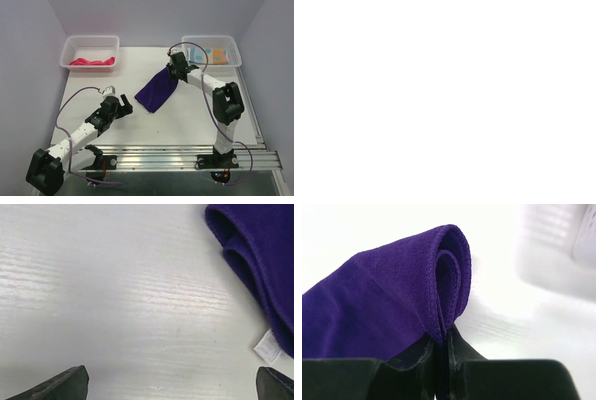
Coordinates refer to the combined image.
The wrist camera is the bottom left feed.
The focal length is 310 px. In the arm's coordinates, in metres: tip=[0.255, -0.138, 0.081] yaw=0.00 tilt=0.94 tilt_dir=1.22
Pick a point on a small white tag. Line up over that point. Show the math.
Small white tag: at (265, 347)
Going straight down, the gripper lands at: (131, 361)
Offset right in the image ≈ 0.116 m
Offset up in the image ≈ 0.006 m
Image right, in the arm's axes = (cos(yaw), sin(yaw)) = (cos(0.00), sin(0.00)) = (1.000, 0.000)
Image up, in the arm's axes = (-sin(yaw), cos(yaw)) = (0.000, 1.000)
Move = offset right × image right + offset up × image up = 0.116 × (1.000, 0.000) + 0.006 × (0.000, 1.000) = (0.116, 0.006) m
Target = tip + move = (0.255, -0.138) + (0.116, 0.006) = (0.371, -0.132) m
Length of the move = √(0.116² + 0.006²) = 0.116 m
Lined up before the move (within 0.02 m)? 0.116 ≥ 0.02, so no
